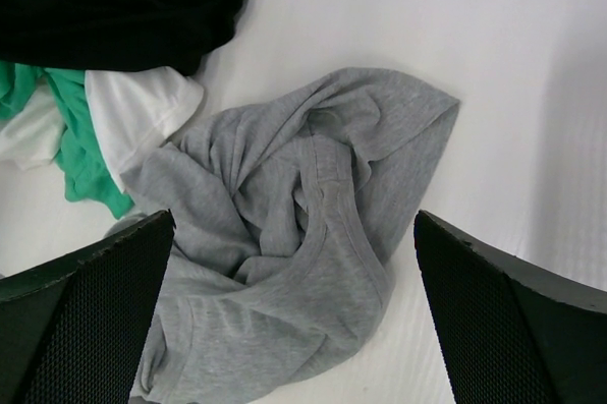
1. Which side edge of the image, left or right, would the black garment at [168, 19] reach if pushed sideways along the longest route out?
right
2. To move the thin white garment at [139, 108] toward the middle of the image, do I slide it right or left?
right
